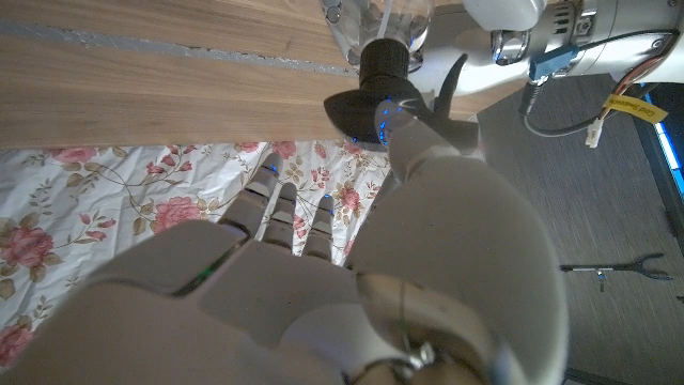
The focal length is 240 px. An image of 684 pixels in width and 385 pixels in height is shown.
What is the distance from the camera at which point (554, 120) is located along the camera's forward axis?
1.522 meters

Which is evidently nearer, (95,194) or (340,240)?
(95,194)

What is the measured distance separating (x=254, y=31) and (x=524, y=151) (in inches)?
76.97

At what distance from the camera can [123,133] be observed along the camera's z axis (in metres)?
0.409

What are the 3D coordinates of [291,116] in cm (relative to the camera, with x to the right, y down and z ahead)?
(-11.5, -16.4, 50.0)

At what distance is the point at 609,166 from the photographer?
4.480 ft

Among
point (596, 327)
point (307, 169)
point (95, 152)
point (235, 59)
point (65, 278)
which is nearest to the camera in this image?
point (235, 59)

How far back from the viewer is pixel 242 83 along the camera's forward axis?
1.214 ft

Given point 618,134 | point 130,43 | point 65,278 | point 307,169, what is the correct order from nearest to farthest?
1. point 130,43
2. point 65,278
3. point 307,169
4. point 618,134

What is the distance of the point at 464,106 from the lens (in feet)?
2.357

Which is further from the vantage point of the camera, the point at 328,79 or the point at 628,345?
the point at 628,345

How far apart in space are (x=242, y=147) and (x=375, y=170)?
1.196 feet

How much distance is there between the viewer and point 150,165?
0.468 m

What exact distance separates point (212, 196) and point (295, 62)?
1.048 ft

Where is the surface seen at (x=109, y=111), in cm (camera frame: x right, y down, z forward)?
(-34.9, -12.2, 35.2)

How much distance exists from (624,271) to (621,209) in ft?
1.106

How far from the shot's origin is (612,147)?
1.346 m

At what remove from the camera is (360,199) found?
2.161ft

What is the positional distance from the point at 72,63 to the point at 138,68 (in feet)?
0.189

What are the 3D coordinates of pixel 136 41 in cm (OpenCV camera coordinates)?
(-23.0, -16.2, 26.2)

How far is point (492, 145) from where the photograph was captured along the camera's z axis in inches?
72.54

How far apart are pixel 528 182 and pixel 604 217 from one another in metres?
0.423
